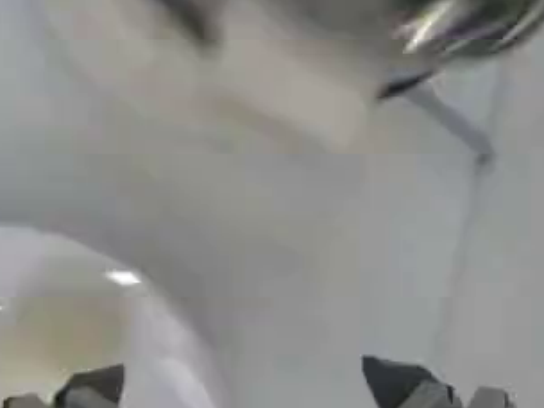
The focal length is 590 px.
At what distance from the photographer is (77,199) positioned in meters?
0.386

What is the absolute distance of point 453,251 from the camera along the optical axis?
58.4cm

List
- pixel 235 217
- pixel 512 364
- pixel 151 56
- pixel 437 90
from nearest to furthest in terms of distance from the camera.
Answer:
1. pixel 151 56
2. pixel 235 217
3. pixel 512 364
4. pixel 437 90

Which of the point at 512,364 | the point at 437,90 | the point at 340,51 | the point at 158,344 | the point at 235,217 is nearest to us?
the point at 340,51

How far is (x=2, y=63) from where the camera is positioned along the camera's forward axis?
1.207 ft

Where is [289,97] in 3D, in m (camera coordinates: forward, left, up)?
(0.252, -0.007, 0.045)

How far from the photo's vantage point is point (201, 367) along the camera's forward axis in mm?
416

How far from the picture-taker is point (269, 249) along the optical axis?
0.469 metres

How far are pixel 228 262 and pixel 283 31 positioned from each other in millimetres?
235

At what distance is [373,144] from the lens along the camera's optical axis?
541 mm

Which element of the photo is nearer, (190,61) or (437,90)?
(190,61)

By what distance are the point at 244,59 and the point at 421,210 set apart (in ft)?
1.200

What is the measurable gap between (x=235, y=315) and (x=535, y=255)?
29.5cm

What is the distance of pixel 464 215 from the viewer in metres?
0.596

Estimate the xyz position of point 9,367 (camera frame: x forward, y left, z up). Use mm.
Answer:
(344, 163, -101)

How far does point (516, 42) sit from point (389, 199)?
0.250 meters

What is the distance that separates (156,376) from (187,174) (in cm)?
14.8

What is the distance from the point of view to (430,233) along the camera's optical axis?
0.569m

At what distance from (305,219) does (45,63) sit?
23.5cm

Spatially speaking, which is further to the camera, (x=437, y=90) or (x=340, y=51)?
(x=437, y=90)

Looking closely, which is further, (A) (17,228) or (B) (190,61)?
(A) (17,228)

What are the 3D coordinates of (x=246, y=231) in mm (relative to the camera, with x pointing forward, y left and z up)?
(459, 21, -22)

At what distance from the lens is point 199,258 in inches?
17.05
